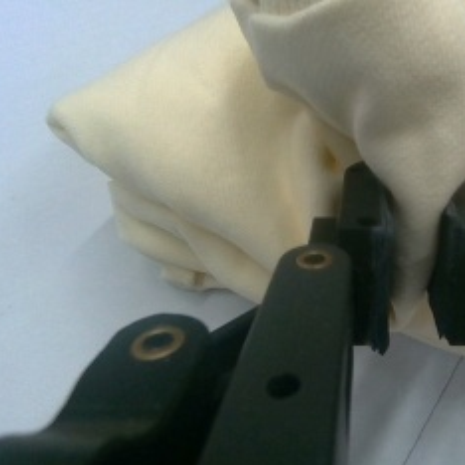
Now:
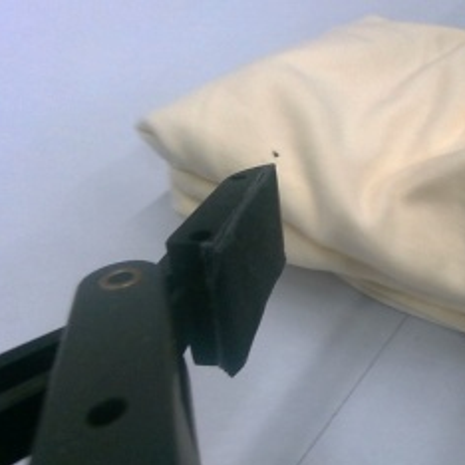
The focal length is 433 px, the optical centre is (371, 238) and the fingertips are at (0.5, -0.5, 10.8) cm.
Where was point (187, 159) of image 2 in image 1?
[119, 171]
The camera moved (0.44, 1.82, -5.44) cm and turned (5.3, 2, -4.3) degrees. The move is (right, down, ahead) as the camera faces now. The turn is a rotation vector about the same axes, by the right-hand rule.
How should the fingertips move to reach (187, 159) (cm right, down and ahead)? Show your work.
In image 1: (119, 171)
Lens distortion: small
With the camera's turn undone = (119, 171) rotated by (-5.3, -2, 4.3) degrees = (106, 191)
Disparity in x = 106 - 187 = -81 px
Pixels from centre = 106 - 371 = -265 px
Depth = (focal length · move right - pixels from centre · move ahead) / disparity = (433 · 0.44 - (-265) · (-5.44)) / (-81) = (190.52 - 1441.6) / (-81) = -1251.08 / (-81) = 15.4 cm
Right of the camera = (x - centre x) · depth / focal length = (187 - 371) · 15.4 / 433 = -6.5 cm
Down from the camera = (y - centre y) · depth / focal length = (159 - 238) · 15.4 / 433 = -2.8 cm
From the fingertips = (right, down, depth) - fingertips = (-6.5, -2.8, 15.4) - (0.5, -0.5, 10.8) = (-7.0, -2.3, 4.6) cm
Between the fingers? no
